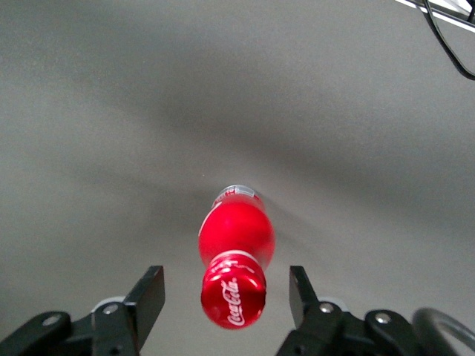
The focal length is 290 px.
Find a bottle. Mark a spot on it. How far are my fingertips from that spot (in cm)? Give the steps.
Where the fingertips would meet: pixel (222, 276), depth ≈ 15.5 cm
Bottle: pixel (236, 240), depth ≈ 15.8 cm
Ahead = object depth − fingertip depth = 15.8 − 15.5 = 0.3 cm
Right of the fingertips ≈ 0.7 cm
Down from the fingertips ≈ -1.9 cm
Straight-line distance = √(ahead² + right² + down²) = √(0.3² + 0.7² + (-1.9)²) = 2.0 cm
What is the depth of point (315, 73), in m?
0.288
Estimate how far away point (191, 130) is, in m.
0.290
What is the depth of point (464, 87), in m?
0.292
